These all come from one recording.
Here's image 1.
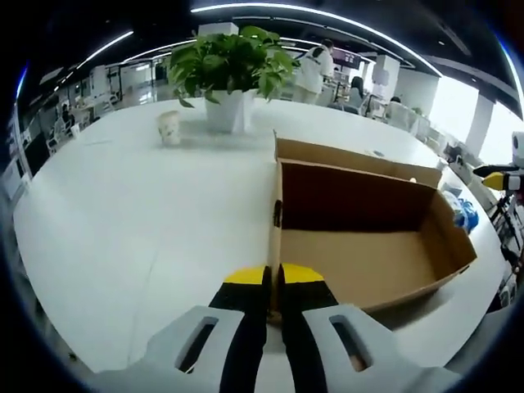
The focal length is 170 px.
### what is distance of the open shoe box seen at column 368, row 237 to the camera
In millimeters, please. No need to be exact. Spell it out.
two hundred twenty-two millimetres

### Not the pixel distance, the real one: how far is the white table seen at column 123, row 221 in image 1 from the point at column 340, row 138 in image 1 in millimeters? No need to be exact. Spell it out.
six hundred fourteen millimetres

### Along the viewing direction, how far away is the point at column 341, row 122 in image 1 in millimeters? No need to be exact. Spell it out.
seven hundred eight millimetres

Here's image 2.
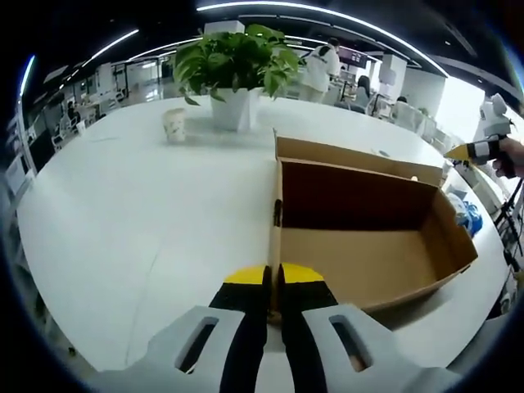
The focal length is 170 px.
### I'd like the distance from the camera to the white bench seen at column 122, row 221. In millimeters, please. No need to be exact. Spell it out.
two hundred five millimetres

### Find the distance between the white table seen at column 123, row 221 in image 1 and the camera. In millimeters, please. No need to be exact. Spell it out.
two hundred five millimetres

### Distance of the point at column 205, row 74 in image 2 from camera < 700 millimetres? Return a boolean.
true

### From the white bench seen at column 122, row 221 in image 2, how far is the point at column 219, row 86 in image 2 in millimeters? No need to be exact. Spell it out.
three hundred sixty-one millimetres

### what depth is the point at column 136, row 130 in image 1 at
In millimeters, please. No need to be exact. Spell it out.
four hundred ninety-six millimetres

